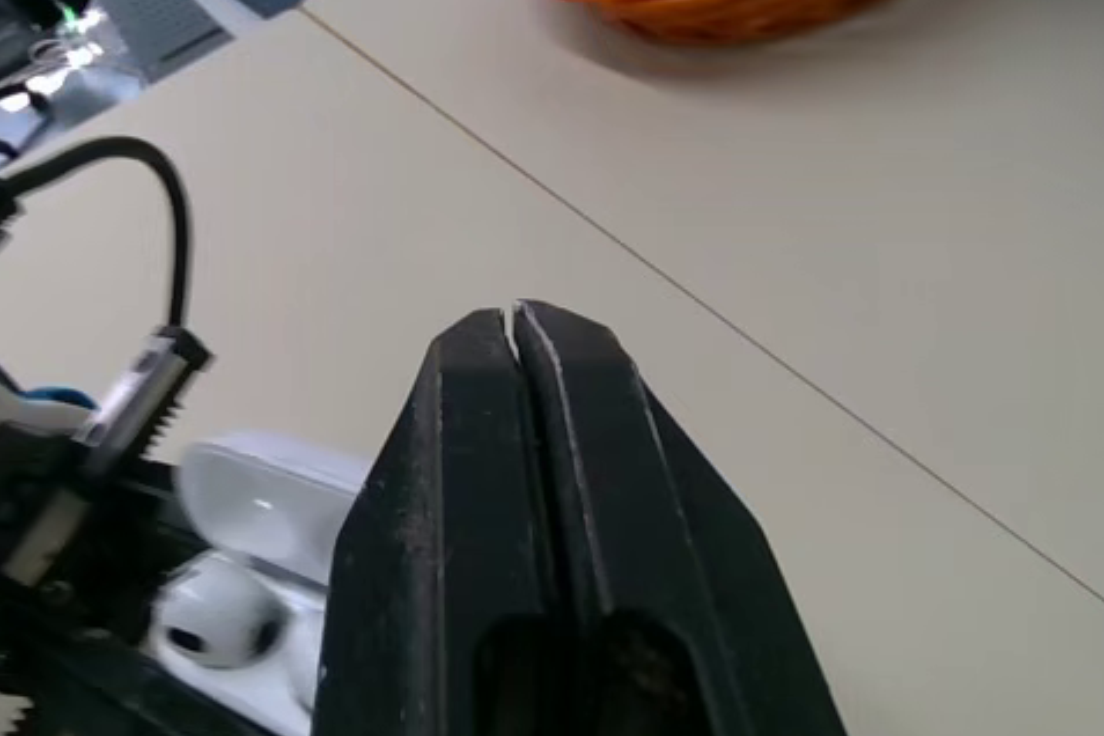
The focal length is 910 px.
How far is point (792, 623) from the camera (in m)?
0.061
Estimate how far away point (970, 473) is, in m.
0.294
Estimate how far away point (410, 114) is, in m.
0.572
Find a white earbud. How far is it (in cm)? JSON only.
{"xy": [221, 614], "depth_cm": 14.2}
